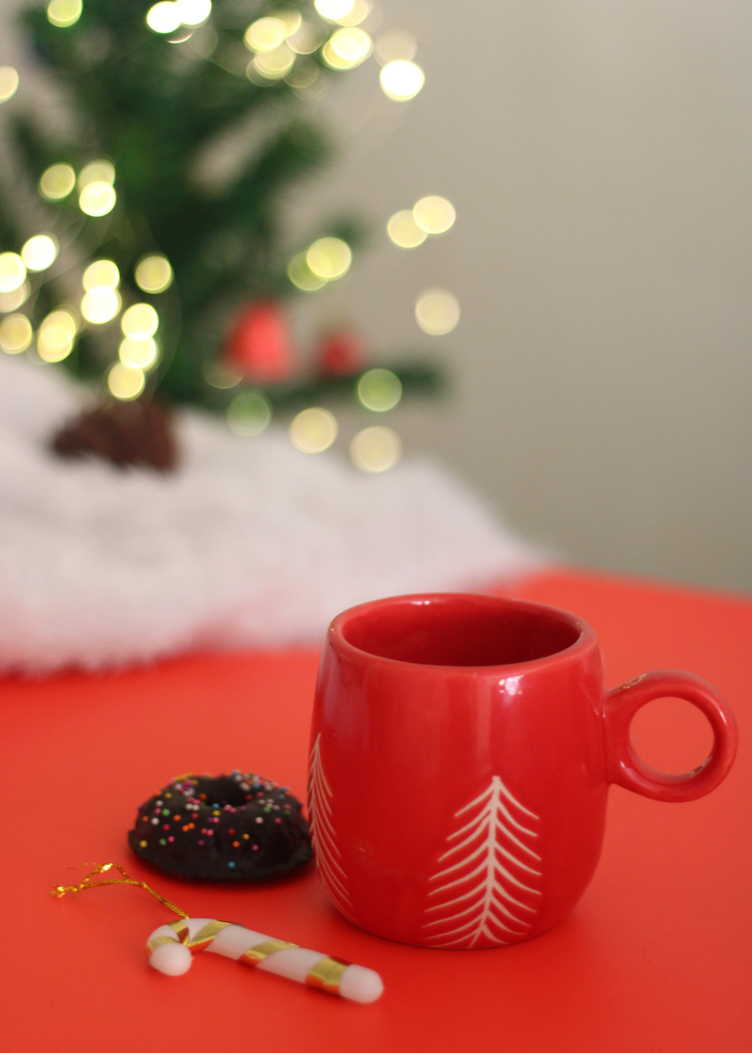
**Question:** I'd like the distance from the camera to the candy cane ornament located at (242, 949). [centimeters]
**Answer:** ~40 centimeters

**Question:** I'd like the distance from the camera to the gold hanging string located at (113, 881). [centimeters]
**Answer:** ~44 centimeters

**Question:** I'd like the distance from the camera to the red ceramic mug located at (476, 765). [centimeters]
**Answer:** ~39 centimeters

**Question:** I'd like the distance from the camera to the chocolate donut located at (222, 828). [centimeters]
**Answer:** ~44 centimeters

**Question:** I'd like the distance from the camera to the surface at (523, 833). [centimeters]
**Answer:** ~40 centimeters

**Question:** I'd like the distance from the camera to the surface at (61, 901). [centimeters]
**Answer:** ~44 centimeters

